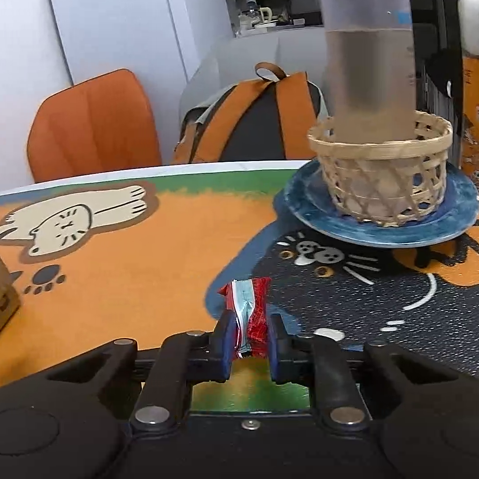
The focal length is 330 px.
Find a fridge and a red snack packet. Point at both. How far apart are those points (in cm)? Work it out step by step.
Fridge: at (146, 10), depth ≈ 84.2 cm
Red snack packet: at (245, 295), depth ≈ 14.4 cm
Gap across the image ≈ 82.4 cm
Depth gap = 84.2 - 14.4 = 69.8 cm
Total distance = √(gap across the image² + depth gap²) = √(82.4² + 69.8²) = 108.0 cm
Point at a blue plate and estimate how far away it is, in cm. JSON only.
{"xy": [309, 201], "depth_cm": 25.6}
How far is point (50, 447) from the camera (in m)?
0.040
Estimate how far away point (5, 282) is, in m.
0.234
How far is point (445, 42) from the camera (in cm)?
215.0
